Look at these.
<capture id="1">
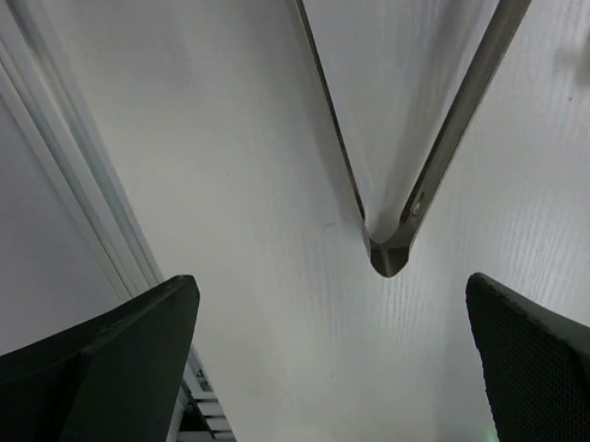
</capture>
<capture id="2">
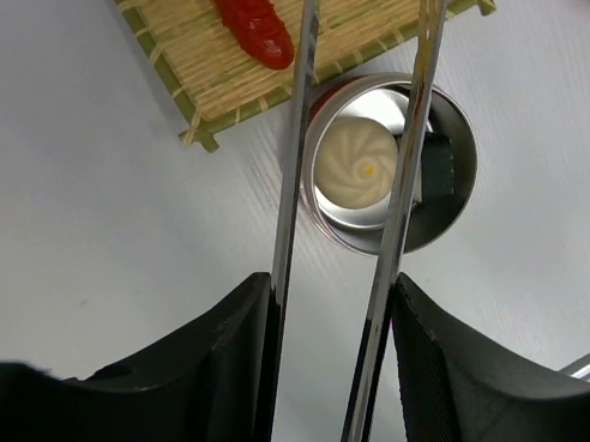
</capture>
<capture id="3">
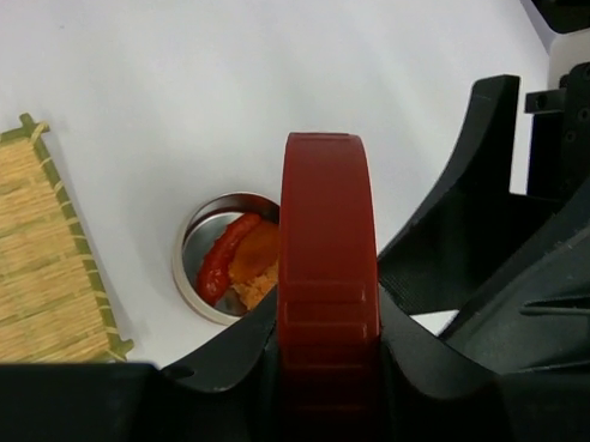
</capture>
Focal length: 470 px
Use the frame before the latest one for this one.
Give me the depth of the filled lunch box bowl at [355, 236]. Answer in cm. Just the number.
32.2
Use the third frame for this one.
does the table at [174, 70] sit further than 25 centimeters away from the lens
Yes.
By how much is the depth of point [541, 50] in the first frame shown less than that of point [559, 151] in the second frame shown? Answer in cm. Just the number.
18.3
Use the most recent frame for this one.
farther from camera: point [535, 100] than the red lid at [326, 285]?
Yes.
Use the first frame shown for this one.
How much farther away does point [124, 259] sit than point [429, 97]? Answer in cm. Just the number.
8.7
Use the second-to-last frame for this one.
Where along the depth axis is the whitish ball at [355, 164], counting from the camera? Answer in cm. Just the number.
28.5
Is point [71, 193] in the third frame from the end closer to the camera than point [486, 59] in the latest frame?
Yes.
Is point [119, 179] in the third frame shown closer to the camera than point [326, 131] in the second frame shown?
No.
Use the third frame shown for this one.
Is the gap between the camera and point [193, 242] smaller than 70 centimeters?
Yes.
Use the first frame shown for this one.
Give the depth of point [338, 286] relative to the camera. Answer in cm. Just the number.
27.8
